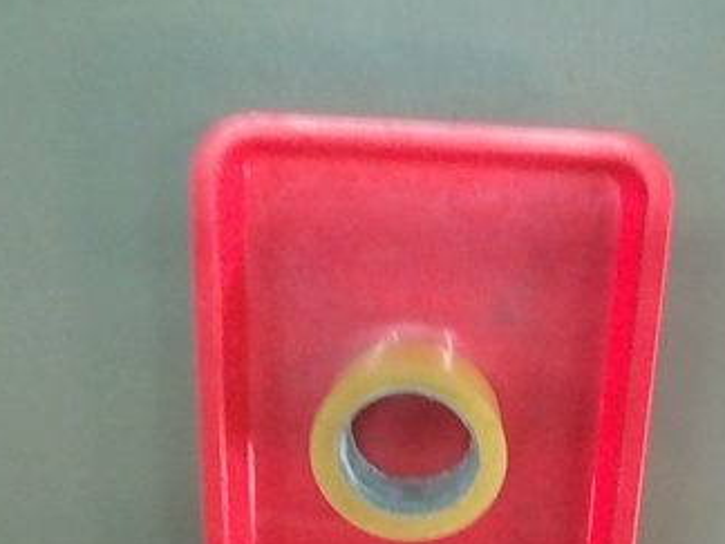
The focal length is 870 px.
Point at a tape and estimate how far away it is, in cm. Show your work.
Location: (432, 504)
Edges: (408, 341), (408, 540)
Size in the image = 540 - 341 = 199 px
Actual size ≈ 11.8 cm
Distance from the camera = focal length · actual size / size in the image = 870 · 11.8 / 199 = 51.6 cm
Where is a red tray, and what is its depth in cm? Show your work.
Location: (471, 256)
Edges: (199, 379), (651, 400)
Size in the image = √((651 - 199)² + (400 - 379)²) = 452 px
Actual size ≈ 26.7 cm
Distance from the camera = focal length · actual size / size in the image = 870 · 26.7 / 452 = 51.4 cm
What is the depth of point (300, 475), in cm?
55.2
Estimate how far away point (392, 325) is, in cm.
52.8
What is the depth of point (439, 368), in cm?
49.7
